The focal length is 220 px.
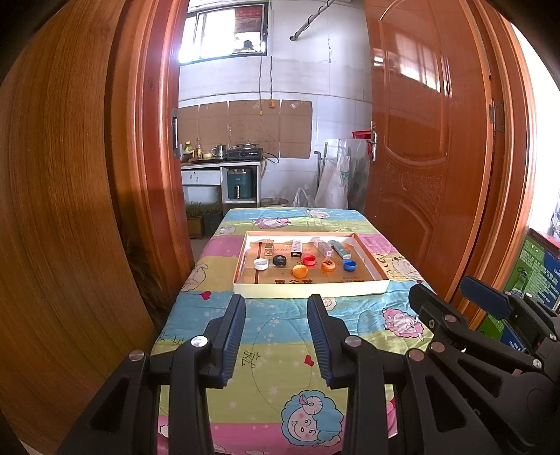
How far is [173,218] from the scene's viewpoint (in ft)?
1.225

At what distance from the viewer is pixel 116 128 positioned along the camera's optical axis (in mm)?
215

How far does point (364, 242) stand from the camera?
1.954ft

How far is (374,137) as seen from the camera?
106.0cm

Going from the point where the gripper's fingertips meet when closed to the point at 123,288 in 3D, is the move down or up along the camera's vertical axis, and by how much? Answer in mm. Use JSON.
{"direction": "down", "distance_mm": 26}

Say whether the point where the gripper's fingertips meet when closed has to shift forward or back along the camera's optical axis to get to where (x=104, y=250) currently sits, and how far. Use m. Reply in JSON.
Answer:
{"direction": "forward", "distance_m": 0.067}

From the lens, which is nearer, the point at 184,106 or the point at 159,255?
the point at 159,255

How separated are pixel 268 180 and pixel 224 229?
173.0cm

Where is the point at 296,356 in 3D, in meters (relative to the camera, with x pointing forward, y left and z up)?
(0.273, -0.026, -0.158)

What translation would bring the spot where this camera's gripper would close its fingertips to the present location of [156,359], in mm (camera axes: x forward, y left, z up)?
(-62, 50, -13)

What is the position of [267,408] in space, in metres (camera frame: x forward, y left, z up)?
(0.200, 0.013, -0.195)

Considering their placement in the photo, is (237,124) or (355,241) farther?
(237,124)

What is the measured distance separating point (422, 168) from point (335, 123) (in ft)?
5.518

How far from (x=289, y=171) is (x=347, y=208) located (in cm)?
86.3

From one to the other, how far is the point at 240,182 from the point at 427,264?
1676 mm

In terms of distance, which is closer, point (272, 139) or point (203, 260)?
point (203, 260)

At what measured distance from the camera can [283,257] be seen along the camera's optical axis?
479 mm

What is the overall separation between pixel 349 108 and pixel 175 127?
2.274 meters

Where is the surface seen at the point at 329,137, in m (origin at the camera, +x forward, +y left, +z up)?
(2.100, -0.566, 1.175)

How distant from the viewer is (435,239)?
0.660 metres

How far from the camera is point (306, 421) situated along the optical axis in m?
0.183

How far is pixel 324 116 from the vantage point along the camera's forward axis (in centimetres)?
199.5

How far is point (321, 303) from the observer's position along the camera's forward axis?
0.351 ft

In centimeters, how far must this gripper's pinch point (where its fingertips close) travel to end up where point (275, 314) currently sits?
23.3

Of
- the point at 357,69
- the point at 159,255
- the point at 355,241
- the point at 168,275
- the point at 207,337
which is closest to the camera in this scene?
the point at 207,337

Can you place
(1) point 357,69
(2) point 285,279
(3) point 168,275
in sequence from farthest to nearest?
1. (1) point 357,69
2. (2) point 285,279
3. (3) point 168,275

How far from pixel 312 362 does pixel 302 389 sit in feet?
0.152
